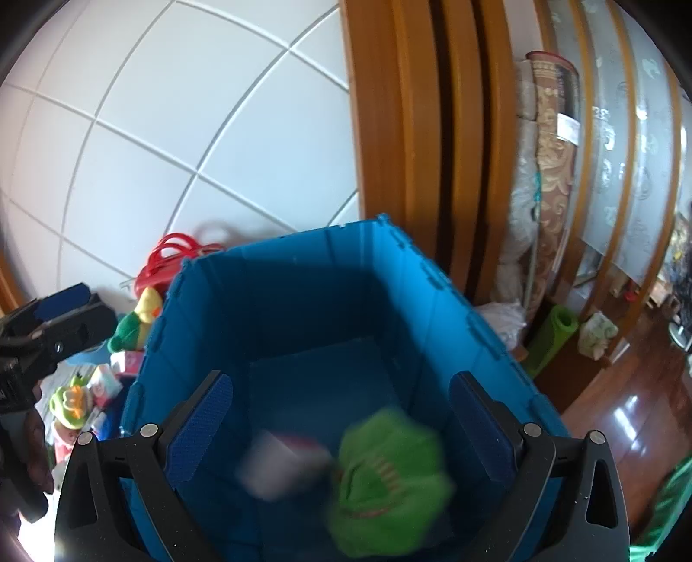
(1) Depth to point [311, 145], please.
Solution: 25.4 inches
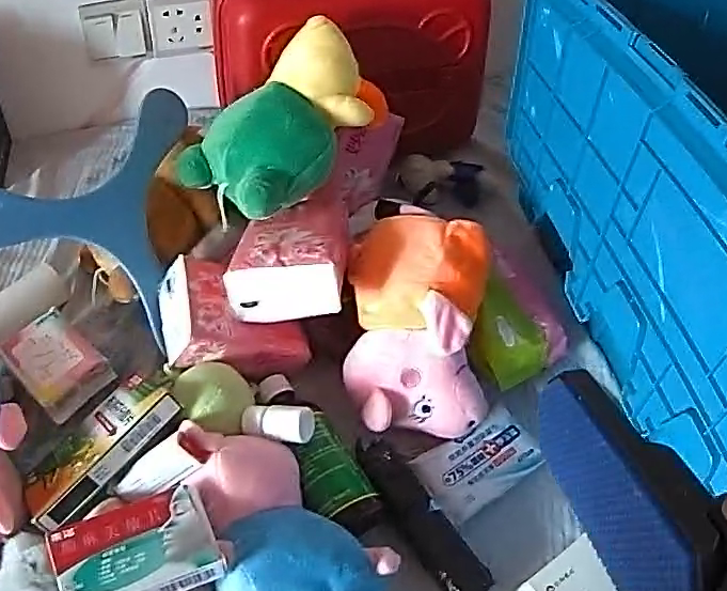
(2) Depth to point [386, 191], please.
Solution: 28.2 inches
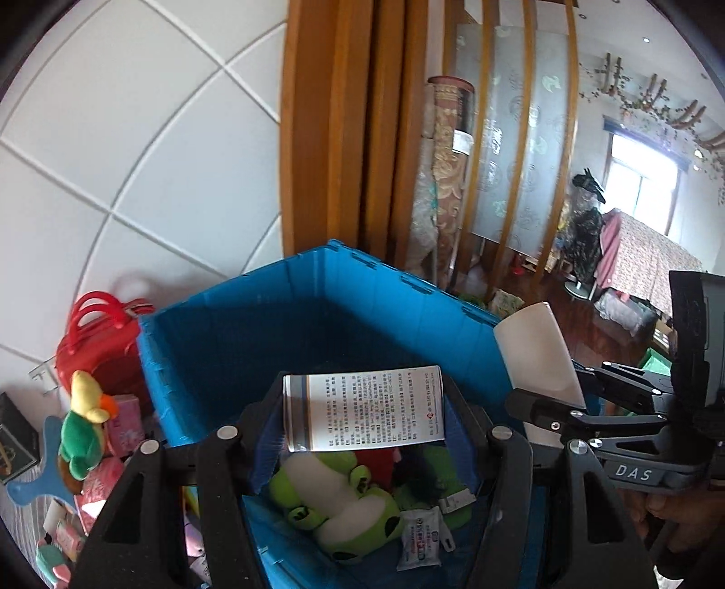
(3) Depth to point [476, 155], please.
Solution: 42.5 inches
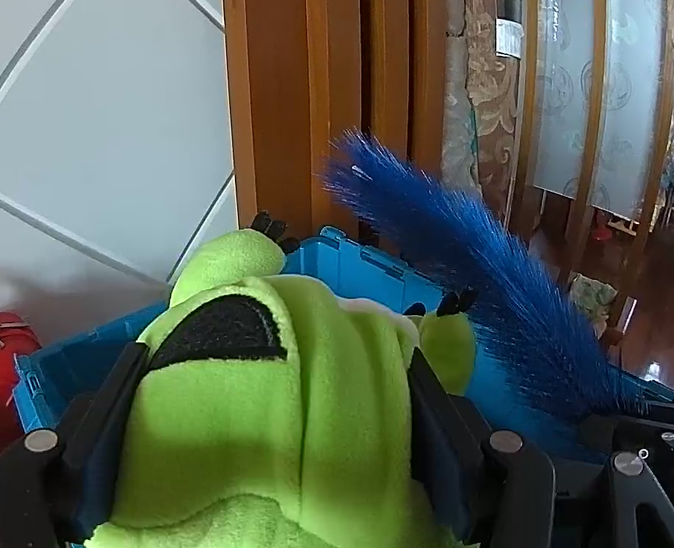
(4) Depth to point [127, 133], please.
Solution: 23.9 inches
